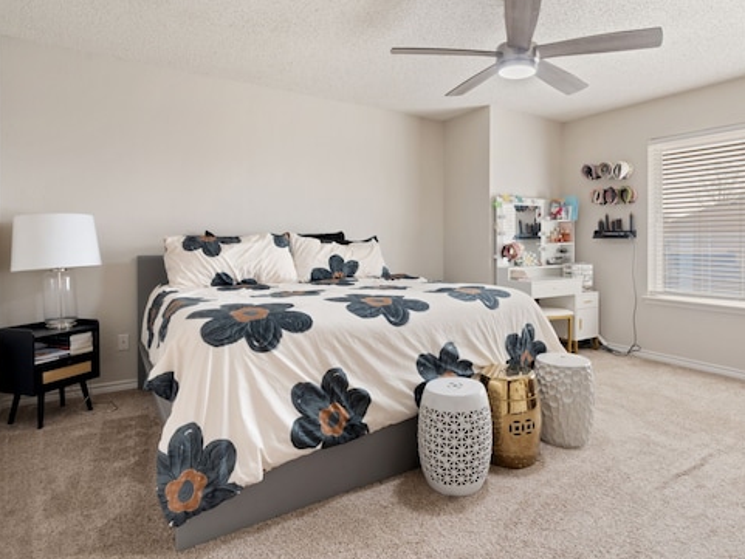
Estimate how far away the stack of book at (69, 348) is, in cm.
258.1
